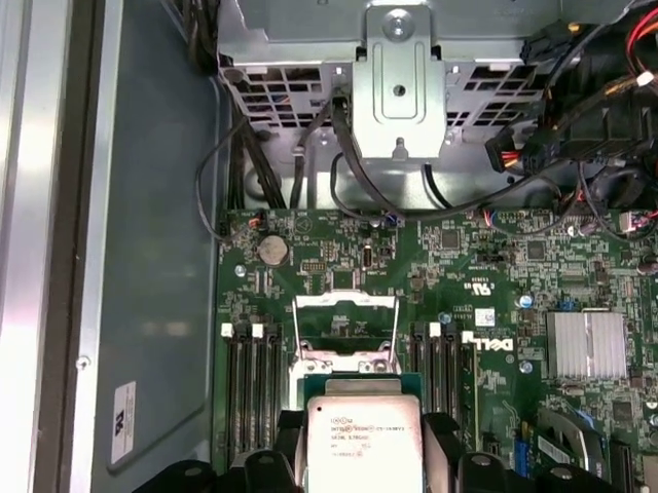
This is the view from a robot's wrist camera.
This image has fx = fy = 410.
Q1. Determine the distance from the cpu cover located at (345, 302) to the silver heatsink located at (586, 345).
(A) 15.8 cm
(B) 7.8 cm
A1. A

